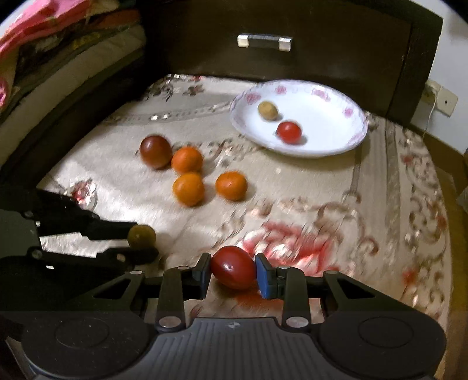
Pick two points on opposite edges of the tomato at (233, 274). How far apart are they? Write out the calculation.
Real size ≈ 2.9 cm
Edge pixels: (233, 245), (233, 290)
Size in pixels = 290 - 245 = 45 px
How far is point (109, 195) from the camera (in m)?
0.232
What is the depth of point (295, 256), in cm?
17.6
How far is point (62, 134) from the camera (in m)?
0.275
